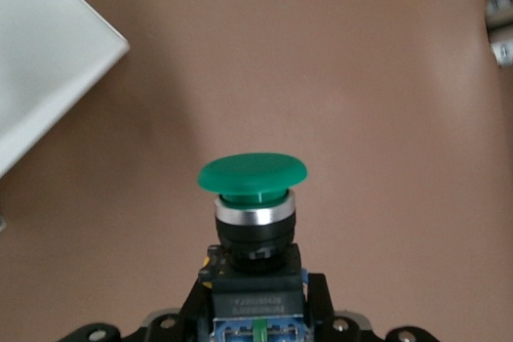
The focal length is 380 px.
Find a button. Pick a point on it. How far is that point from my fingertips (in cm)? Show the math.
Where the fingertips would meet: pixel (265, 295), depth ≈ 16.4 cm
Button: pixel (252, 174), depth ≈ 13.0 cm
Forward = object depth − fingertip depth = 13.0 − 16.4 = -3.4 cm
Right of the fingertips ≈ -0.2 cm
Down from the fingertips ≈ -5.4 cm
Straight-line distance = √(forward² + right² + down²) = √((-3.4)² + (-0.2)² + (-5.4)²) = 6.4 cm
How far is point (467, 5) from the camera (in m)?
0.44
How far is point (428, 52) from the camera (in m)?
0.44
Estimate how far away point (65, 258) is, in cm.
38.5
